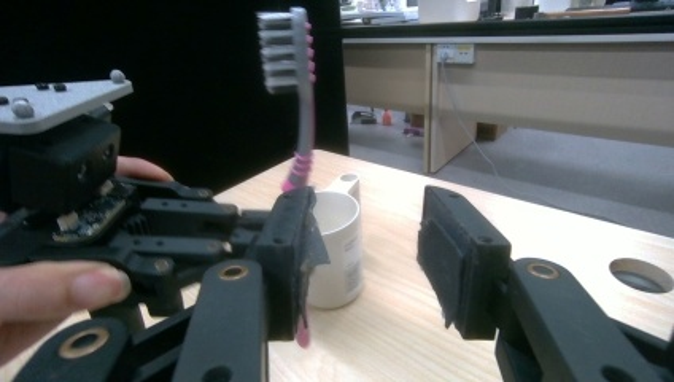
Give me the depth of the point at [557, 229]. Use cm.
Roughly 41.1 cm.
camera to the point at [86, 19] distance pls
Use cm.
Roughly 79.3 cm.
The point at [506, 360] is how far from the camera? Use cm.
Roughly 6.7 cm.
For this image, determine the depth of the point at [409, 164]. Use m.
Roughly 1.930 m.
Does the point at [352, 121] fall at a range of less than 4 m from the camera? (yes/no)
Yes.
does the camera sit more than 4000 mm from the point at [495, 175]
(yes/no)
No.
